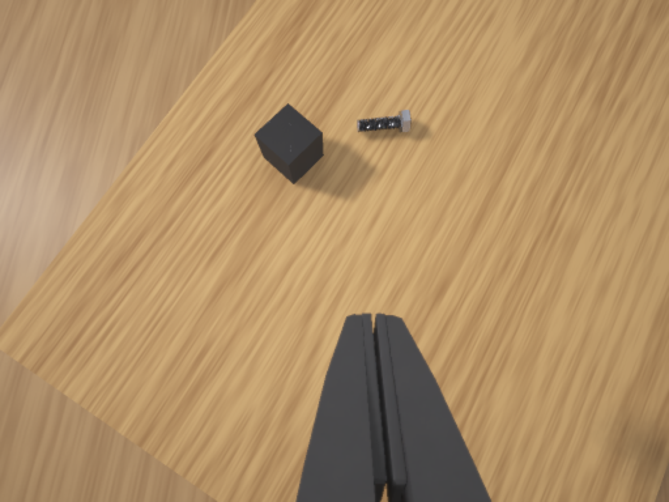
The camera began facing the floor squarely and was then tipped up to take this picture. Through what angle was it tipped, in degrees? 12
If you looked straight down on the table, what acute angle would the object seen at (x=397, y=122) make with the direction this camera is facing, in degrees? 83
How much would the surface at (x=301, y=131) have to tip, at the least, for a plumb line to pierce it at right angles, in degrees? 0
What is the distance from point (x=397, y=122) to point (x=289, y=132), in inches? 2.7
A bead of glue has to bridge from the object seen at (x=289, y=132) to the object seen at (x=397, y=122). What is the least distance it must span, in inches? 1.0
